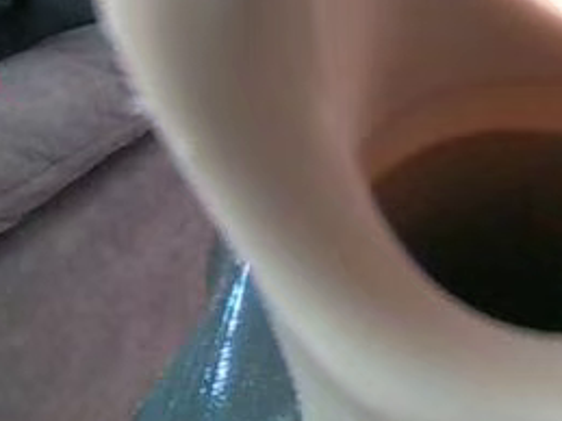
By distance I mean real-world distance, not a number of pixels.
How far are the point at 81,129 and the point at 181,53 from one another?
0.718m

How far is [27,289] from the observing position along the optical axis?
72.9 centimetres

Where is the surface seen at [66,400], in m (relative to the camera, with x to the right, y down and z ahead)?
(-0.185, 0.165, 0.797)

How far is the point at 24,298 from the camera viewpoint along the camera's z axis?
0.729 meters

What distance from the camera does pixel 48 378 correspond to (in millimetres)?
772

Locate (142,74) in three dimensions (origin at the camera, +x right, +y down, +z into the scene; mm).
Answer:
(-7, -7, 48)

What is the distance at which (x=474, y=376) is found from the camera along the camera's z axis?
0.143ft

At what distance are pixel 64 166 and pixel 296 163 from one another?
27.88 inches

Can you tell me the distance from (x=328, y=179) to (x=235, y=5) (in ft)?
0.035

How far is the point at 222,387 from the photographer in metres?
0.064

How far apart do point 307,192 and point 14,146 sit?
685mm

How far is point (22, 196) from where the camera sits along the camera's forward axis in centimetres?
69.5

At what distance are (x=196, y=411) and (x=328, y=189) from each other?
0.023 m

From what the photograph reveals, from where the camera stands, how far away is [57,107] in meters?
0.738

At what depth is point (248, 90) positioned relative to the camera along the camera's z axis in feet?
0.155

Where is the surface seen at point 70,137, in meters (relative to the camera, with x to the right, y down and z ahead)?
(-0.171, -0.060, 0.738)

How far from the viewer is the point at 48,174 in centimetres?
71.7
